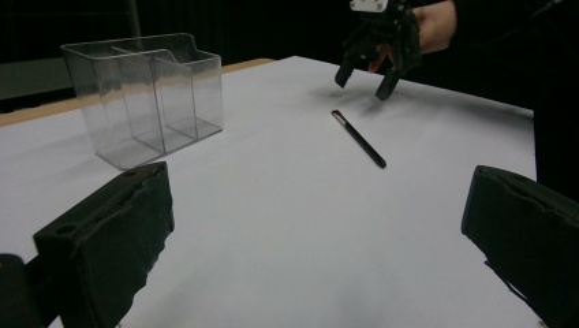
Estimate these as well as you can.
Which is nearer in depth, the white table located at x=287, y=226 or the point at x=309, y=138?
=> white table located at x=287, y=226
distance from camera to the point at x=545, y=235 (centimeters)?
=> 6.4
Am I right that the point at x=339, y=287 is closer to the camera than the point at x=111, y=313, or not?
=> No.
Distance of the point at x=111, y=313 relative to the point at x=142, y=89 (centimeters)?
=> 23.2
Please give distance of the white table located at x=287, y=226 from the point at x=339, y=287. (Unit: centimeters)
=> 6.2
The point at x=273, y=201 and the point at x=534, y=257: which of them is farther from the lens?
=> point at x=273, y=201
